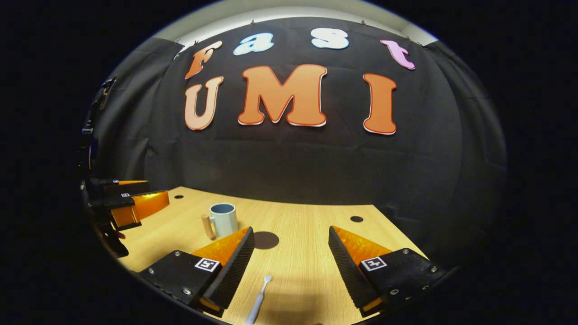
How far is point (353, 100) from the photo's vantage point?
0.466 m

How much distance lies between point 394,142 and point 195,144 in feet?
3.018

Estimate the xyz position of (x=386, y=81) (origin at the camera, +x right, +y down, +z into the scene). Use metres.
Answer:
(0.417, -0.417, 0.409)

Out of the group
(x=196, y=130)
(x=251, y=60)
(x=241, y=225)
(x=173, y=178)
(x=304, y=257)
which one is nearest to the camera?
(x=304, y=257)

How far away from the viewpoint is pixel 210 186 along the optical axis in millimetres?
663

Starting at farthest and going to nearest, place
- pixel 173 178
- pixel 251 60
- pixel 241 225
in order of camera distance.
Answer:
pixel 173 178, pixel 251 60, pixel 241 225

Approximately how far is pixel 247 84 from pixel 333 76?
352mm

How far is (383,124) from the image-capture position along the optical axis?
0.469 m

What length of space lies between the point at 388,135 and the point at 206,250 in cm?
65.1

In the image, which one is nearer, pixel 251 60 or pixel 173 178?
pixel 251 60

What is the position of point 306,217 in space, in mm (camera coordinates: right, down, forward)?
(58, 203, 477)

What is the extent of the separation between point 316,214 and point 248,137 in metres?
0.433

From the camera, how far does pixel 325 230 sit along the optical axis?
1.254 ft

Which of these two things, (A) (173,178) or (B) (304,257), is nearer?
(B) (304,257)

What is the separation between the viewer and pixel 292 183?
0.604m

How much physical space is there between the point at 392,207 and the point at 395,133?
40.8cm

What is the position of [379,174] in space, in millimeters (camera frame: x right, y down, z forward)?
(386, 40, 534)

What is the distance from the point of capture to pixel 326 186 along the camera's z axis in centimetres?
58.6

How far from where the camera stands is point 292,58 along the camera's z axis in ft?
1.469

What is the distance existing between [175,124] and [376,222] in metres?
1.110

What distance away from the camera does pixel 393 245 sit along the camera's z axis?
0.880 feet

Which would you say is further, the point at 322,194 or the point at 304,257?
the point at 322,194

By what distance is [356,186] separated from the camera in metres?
0.566
